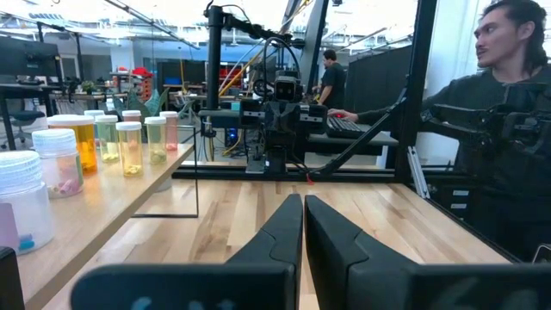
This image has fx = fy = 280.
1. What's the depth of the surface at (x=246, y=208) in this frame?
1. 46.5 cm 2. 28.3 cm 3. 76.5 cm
1. 46.5 cm
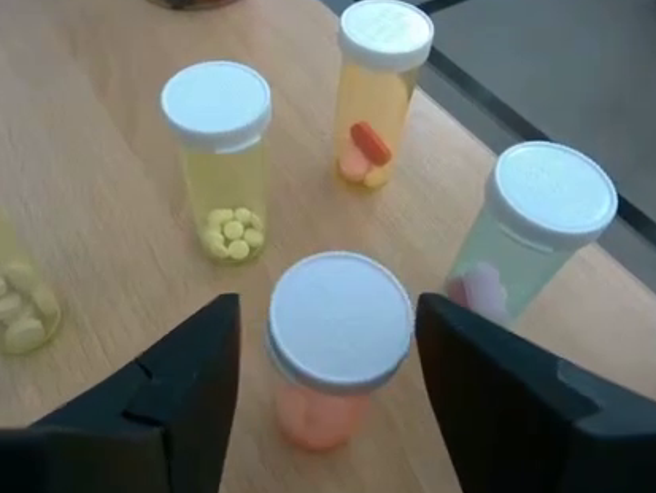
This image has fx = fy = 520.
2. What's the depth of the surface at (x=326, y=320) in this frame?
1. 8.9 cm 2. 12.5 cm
1. 8.9 cm
